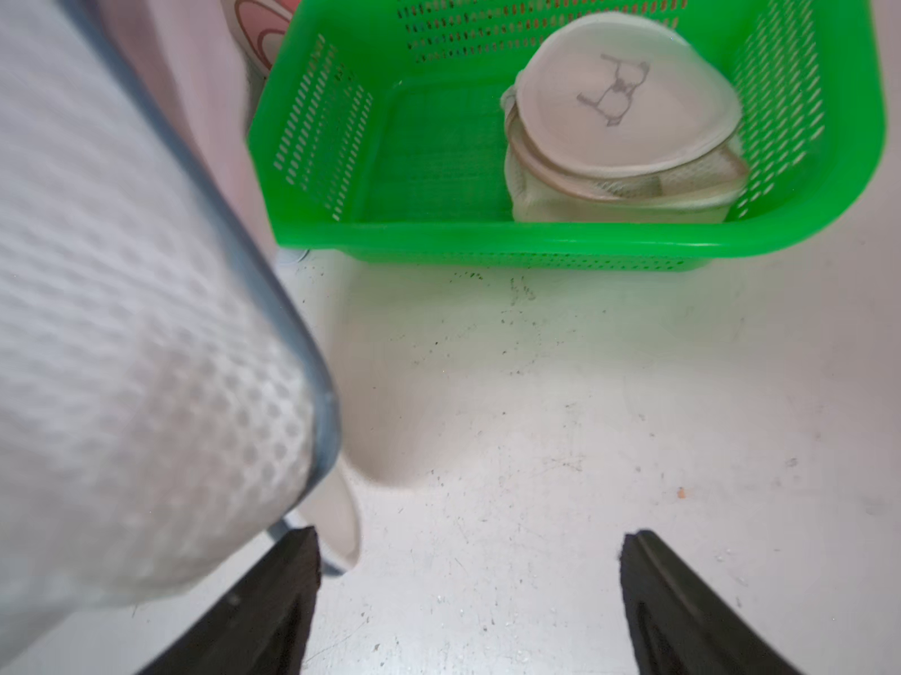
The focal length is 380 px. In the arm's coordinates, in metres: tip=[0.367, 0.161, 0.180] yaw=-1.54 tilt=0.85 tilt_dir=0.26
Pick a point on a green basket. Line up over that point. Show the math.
Green basket: pixel (378, 144)
Spot straight below the gripper: (544, 513)
Error right in the image ≈ -0.149 m
Error up in the image ≈ 0.315 m
Image right, in the arm's axes = (cos(yaw), sin(yaw)) = (cos(-1.54), sin(-1.54)) = (0.031, -1.000)
Image up, in the arm's axes = (-sin(yaw), cos(yaw)) = (1.000, 0.031)
Move = error right × image right + error up × image up = -0.149 × (0.031, -1.000) + 0.315 × (1.000, 0.031) = (0.310, 0.159) m
Target = tip + move = (0.367, 0.161) + (0.310, 0.159) = (0.677, 0.320) m
Length of the move = √(0.310² + 0.159²) = 0.348 m
Lined up before the move (within 0.02 m)? 0.348 ≥ 0.02, so no
